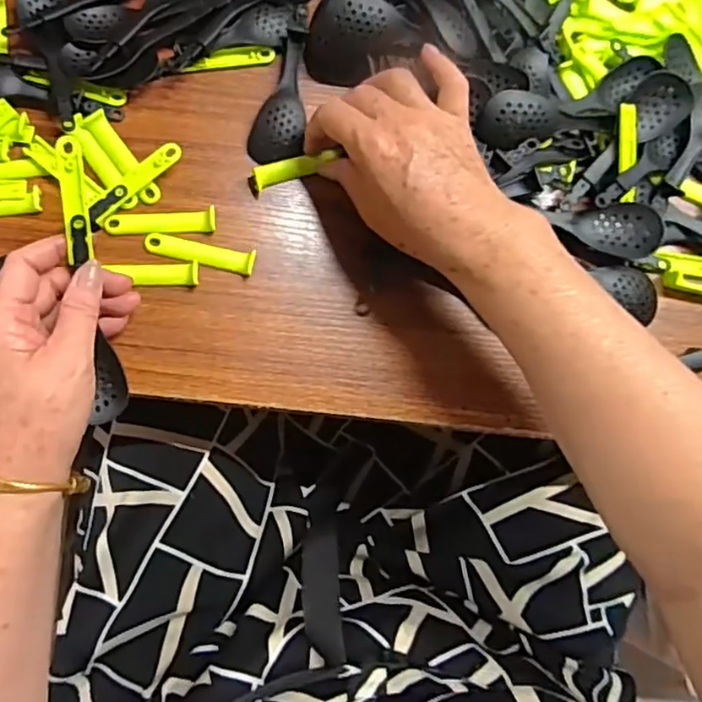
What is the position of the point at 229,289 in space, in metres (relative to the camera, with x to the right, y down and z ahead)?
(-0.084, -0.043, 0.414)

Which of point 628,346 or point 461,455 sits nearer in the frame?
point 628,346

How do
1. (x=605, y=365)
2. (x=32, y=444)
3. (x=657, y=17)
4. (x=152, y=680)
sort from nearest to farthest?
1. (x=32, y=444)
2. (x=605, y=365)
3. (x=152, y=680)
4. (x=657, y=17)

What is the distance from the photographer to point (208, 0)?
1.367ft

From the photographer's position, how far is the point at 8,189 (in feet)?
1.265

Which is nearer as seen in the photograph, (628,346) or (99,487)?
(628,346)

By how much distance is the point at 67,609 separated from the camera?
45.2 cm

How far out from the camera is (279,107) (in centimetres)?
42.5

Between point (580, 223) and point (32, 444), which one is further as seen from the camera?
point (580, 223)

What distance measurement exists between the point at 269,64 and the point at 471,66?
146 mm

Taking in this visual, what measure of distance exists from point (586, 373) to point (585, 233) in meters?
0.152

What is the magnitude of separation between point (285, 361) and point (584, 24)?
35.6cm

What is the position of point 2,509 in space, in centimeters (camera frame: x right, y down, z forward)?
(-18.1, 8.2, 31.0)

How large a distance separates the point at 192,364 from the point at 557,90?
0.338 meters

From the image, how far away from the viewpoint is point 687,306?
492mm

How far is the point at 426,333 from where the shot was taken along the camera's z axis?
1.458ft

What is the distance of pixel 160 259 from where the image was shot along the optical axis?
1.322 feet

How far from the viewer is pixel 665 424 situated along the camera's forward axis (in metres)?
0.338

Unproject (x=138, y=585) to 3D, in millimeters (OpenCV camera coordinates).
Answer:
(-154, 166, 450)

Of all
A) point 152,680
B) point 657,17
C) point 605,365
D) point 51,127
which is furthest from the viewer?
point 657,17

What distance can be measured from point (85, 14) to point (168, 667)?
1.539 ft

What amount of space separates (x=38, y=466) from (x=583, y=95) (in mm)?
452

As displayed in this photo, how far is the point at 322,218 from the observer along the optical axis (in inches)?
17.35
